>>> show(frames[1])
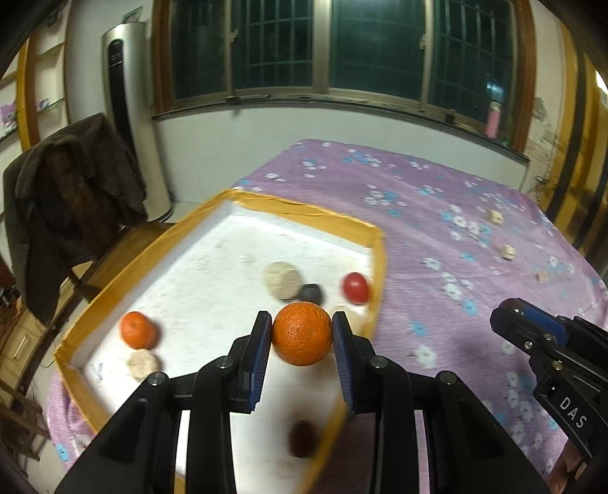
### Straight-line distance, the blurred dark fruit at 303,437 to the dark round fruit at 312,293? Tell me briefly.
I get 12.4 centimeters.

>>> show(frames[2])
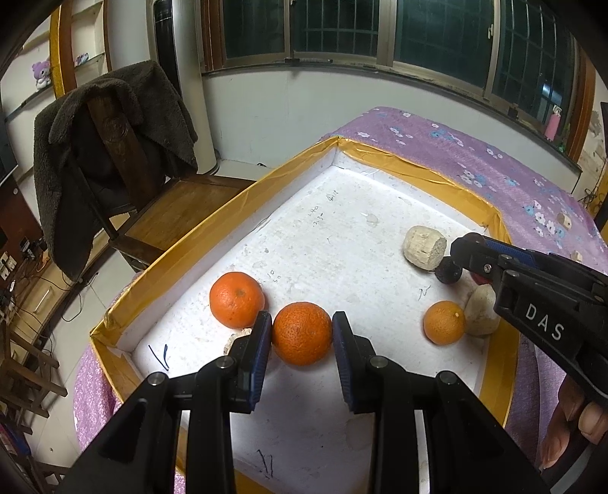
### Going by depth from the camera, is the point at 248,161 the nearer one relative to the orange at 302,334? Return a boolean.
false

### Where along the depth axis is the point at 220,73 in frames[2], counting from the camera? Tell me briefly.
Roughly 122.9 centimeters.

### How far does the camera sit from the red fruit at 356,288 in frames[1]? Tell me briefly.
About 21.1 centimeters from the camera.

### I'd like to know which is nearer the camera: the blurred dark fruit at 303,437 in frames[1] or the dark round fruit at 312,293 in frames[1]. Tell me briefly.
Pretty sure it's the blurred dark fruit.

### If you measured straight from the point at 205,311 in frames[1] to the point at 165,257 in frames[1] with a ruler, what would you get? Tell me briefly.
roughly 8.2 centimeters

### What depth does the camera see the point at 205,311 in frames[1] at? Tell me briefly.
Its depth is about 20.4 centimeters.

